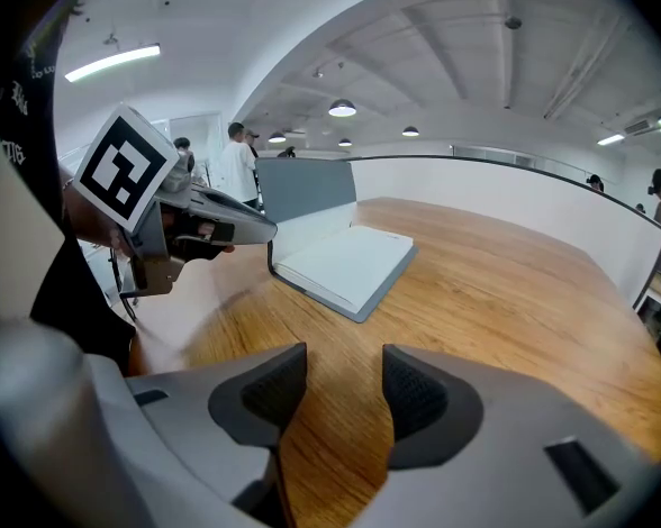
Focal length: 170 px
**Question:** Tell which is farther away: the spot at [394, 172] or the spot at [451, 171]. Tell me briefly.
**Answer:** The more distant is the spot at [394, 172].

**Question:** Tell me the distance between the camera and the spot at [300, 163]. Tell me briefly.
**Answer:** Its depth is about 213 mm.

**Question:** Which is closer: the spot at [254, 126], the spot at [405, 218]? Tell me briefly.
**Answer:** the spot at [405, 218]

